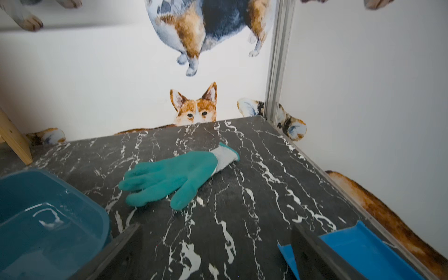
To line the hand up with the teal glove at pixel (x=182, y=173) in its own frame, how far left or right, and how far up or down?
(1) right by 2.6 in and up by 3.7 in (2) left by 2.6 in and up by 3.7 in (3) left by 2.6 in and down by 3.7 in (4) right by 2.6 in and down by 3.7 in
(3)

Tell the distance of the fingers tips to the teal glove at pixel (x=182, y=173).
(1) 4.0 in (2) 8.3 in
(2)

